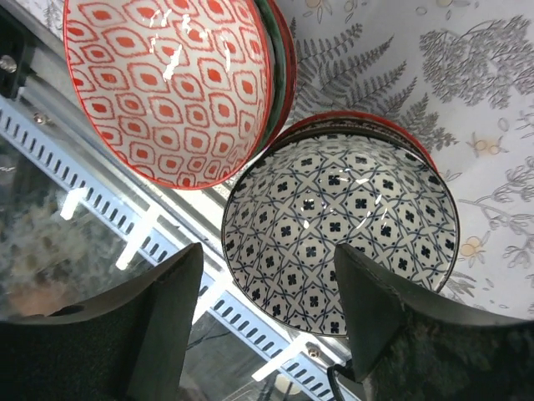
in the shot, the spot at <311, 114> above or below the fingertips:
above
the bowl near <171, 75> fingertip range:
0.130 metres
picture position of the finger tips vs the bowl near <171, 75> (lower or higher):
lower
